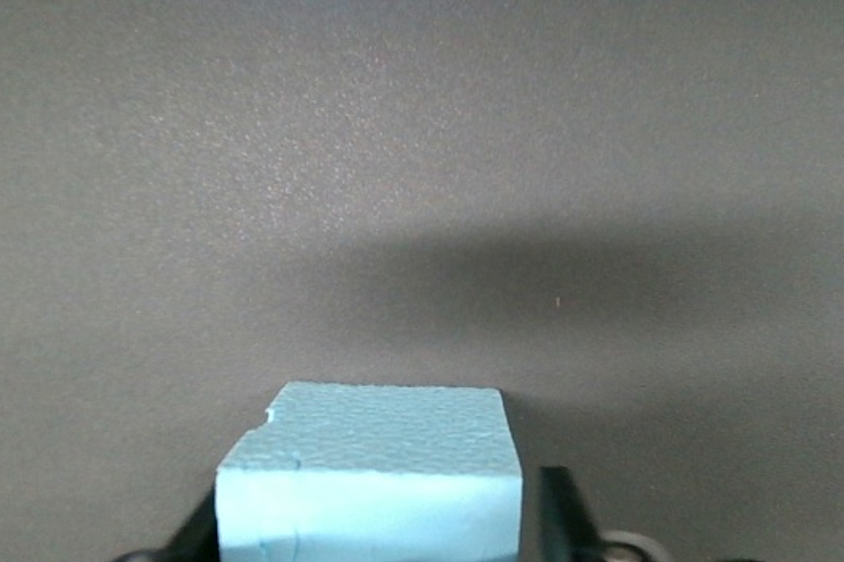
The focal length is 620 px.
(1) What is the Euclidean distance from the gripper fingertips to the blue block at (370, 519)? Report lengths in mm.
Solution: The fingertips are 57 mm from the blue block at (370, 519).
